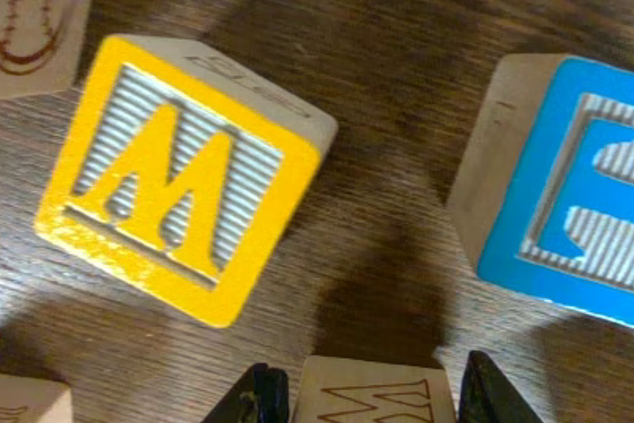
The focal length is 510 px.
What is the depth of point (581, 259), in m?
0.067
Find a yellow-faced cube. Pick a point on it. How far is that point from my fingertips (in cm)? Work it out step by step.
Where the fingertips would meet: pixel (351, 391), depth ≈ 9.5 cm
Yellow-faced cube: pixel (194, 147), depth ≈ 6.6 cm
Ahead = object depth - fingertip depth = 6.6 - 9.5 = -2.9 cm
Right of the fingertips ≈ -2.0 cm
Down from the fingertips ≈ -4.2 cm
Straight-line distance = sqrt(ahead^2 + right^2 + down^2) = sqrt((-2.9)^2 + (-2.0)^2 + (-4.2)^2) = 5.5 cm
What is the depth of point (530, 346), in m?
0.105
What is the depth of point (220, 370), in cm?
11.0
